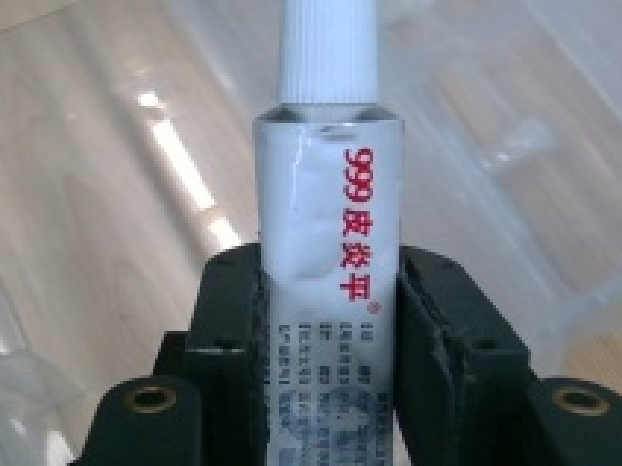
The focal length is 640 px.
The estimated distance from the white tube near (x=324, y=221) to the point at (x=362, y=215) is 0.5 centimeters.
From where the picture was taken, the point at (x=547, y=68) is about 38.8 centimeters away.
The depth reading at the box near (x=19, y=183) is 32.5 centimeters.
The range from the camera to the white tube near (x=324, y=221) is 8.9 centimeters.
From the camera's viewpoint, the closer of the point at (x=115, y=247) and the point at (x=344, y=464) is the point at (x=344, y=464).
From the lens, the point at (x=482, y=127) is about 36.7 centimeters away.
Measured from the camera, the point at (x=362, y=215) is 9.0 centimeters away.
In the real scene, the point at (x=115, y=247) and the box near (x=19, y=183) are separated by 6.4 centimeters, point to point.
